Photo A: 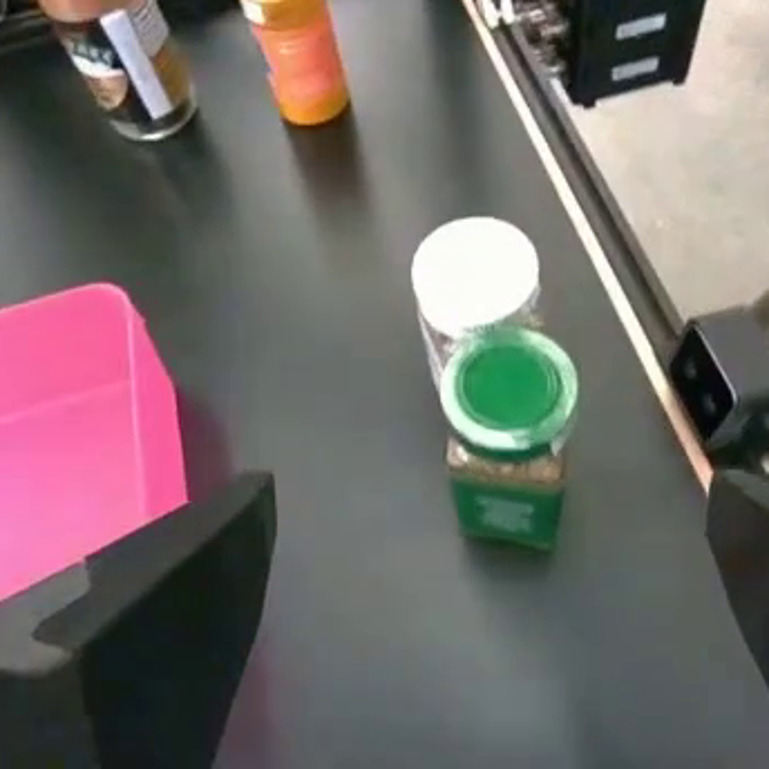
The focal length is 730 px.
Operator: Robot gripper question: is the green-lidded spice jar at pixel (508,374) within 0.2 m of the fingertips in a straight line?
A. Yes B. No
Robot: A
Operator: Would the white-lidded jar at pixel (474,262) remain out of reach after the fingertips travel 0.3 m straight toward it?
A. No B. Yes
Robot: A
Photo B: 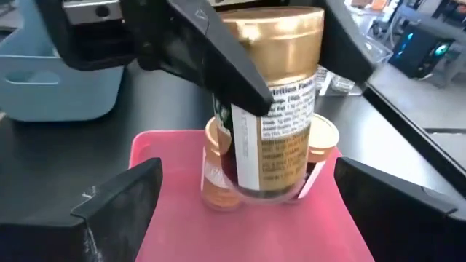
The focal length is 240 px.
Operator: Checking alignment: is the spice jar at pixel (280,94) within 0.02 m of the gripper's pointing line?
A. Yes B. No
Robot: B
